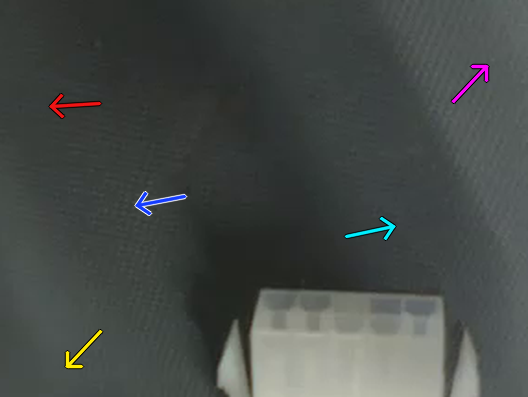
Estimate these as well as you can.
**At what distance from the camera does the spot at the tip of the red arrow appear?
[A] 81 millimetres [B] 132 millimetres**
[B] 132 millimetres

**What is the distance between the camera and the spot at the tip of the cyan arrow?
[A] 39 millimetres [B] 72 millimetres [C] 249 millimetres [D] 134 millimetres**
[D] 134 millimetres

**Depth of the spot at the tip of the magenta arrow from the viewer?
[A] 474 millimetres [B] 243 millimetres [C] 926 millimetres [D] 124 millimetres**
[D] 124 millimetres

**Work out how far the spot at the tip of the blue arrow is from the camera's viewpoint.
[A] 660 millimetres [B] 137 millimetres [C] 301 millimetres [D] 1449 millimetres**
[B] 137 millimetres

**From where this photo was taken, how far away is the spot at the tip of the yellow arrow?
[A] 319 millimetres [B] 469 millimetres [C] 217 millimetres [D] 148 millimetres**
[D] 148 millimetres

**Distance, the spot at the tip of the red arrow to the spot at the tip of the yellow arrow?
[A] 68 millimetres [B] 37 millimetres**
[B] 37 millimetres

